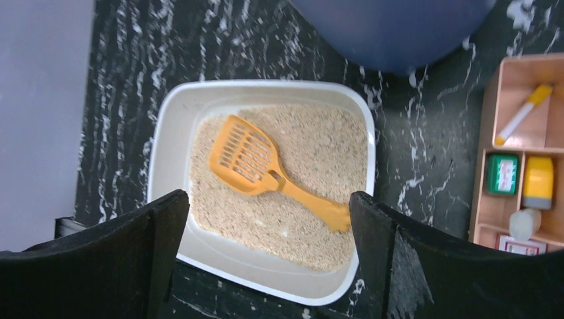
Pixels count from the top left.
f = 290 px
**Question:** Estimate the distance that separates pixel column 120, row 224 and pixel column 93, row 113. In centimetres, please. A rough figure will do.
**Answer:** ~74 centimetres

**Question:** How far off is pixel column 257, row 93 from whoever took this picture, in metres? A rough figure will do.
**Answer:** ~0.43 metres

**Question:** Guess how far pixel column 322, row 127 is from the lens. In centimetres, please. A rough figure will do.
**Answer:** ~42 centimetres

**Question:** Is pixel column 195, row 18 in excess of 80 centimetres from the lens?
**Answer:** no

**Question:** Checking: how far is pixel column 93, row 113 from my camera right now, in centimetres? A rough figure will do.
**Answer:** ~70 centimetres

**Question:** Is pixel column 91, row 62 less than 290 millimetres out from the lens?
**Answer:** no

